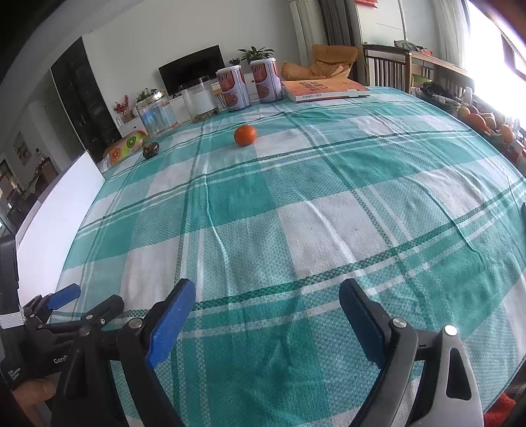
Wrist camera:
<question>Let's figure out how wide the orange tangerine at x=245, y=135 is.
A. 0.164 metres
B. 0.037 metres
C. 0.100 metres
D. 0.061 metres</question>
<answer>B</answer>
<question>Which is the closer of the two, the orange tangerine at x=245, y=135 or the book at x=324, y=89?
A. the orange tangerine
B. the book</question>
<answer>A</answer>
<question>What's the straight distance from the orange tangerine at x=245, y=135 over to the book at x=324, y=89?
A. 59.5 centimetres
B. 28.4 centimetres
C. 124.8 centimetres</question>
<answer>B</answer>
